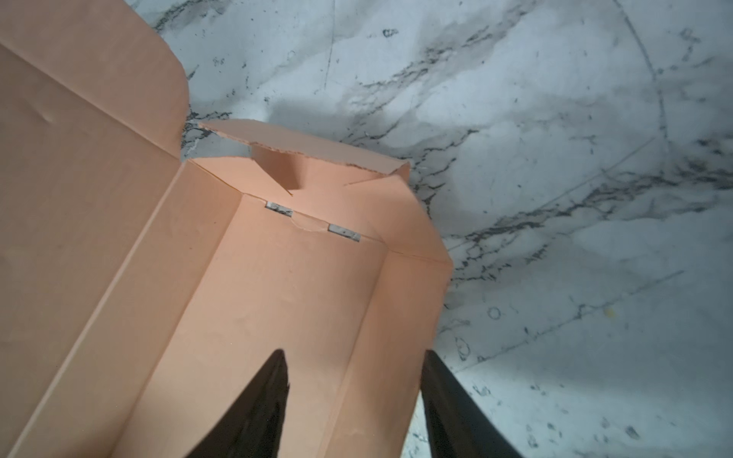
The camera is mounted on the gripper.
measured fingertip distance to the box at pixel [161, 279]	4.9in
